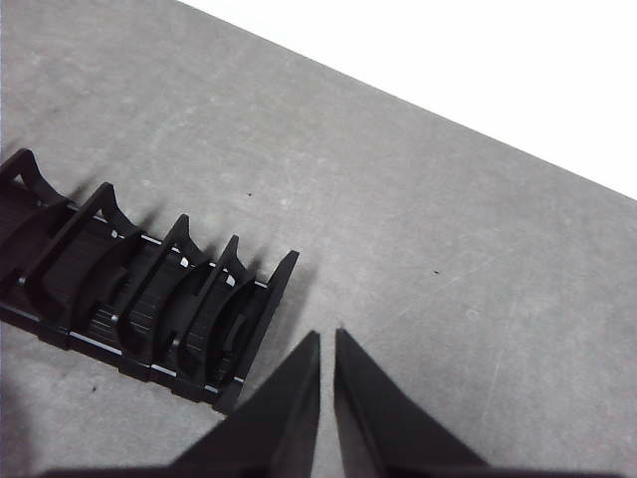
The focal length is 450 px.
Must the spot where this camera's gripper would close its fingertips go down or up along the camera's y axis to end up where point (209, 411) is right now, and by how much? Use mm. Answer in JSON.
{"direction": "down", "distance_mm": 107}

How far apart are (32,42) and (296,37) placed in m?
0.34

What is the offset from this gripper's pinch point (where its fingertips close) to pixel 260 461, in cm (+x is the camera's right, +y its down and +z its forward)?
(-1.1, 0.4, -5.6)

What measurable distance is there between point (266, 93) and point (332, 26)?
0.14 m

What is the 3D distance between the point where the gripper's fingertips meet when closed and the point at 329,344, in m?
0.30

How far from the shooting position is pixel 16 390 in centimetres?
32.5

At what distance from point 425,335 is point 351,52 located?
1.409ft

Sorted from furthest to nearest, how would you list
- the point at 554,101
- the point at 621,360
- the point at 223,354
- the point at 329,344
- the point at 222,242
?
the point at 554,101 → the point at 621,360 → the point at 222,242 → the point at 329,344 → the point at 223,354

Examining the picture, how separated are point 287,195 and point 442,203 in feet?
0.67

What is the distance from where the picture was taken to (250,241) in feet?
1.50

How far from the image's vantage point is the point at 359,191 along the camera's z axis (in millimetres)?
543

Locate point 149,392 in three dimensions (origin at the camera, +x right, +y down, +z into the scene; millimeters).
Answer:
(-137, 121, 350)

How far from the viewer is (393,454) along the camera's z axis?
68 mm

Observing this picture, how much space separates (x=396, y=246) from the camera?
51.0 centimetres

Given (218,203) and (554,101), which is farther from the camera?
(554,101)

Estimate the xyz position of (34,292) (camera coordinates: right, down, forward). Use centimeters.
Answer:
(-20.4, 3.8, 31.5)

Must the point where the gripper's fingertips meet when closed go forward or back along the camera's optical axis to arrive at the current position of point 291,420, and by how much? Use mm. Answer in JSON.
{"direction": "back", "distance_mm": 45}

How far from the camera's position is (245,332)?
0.36 meters

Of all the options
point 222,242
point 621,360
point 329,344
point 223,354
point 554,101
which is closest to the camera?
point 223,354

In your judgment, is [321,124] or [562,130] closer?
[321,124]

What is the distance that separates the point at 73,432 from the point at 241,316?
0.478 ft

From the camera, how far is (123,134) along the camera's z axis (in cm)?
49.1

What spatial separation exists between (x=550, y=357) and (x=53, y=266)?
1.582 feet

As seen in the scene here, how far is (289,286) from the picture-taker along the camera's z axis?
43.9 cm

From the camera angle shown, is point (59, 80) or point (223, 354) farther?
point (59, 80)

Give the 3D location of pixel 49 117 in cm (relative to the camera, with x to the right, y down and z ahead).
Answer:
(-29.3, -12.7, 47.6)

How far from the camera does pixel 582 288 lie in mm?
555
